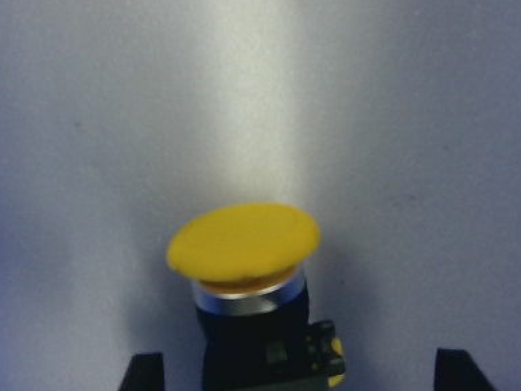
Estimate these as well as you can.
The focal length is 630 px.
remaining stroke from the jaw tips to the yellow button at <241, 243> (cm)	0.7
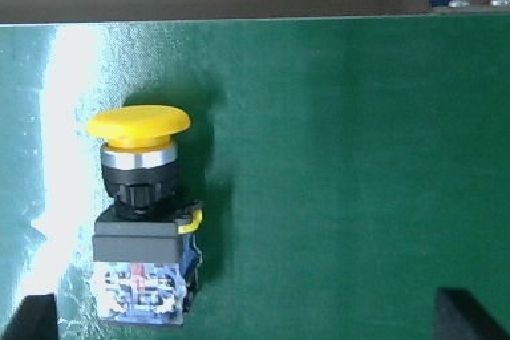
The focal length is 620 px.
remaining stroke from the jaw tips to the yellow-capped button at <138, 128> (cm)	7.1
